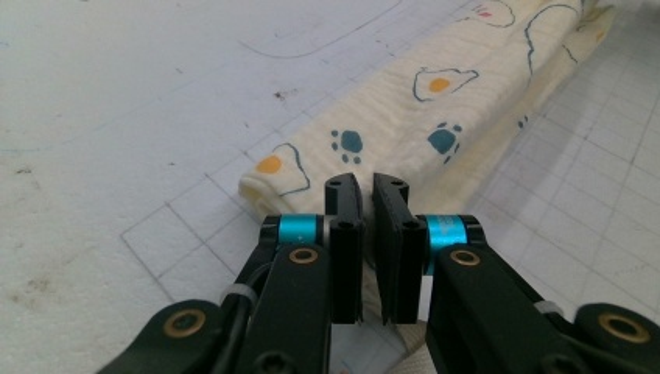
Tell me the distance from the viewpoint to the point at (349, 155).
a: 27 cm
b: 57 cm
c: 119 cm
d: 13 cm
d: 13 cm
How far does the point at (436, 24) lie from the point of view of this shot?
a: 24 cm
b: 6 cm
c: 49 cm
d: 12 cm
a: 24 cm
The point at (520, 257) and the point at (94, 49): which is further from the camera?
a: the point at (94, 49)
b: the point at (520, 257)
a: the point at (94, 49)
Give the depth of the point at (105, 64) relative to the camera.
a: 18 cm
b: 9 cm
a: 18 cm
How far does the point at (277, 264) lie from the point of view of this shot?
a: 7 cm
b: 11 cm
a: 7 cm
Estimate the camera's range to the point at (379, 17).
a: 5 cm
b: 50 cm
c: 24 cm
d: 11 cm
c: 24 cm
Tell me how far it is between the point at (520, 257) and the point at (436, 24).
a: 18 cm
b: 10 cm
a: 18 cm
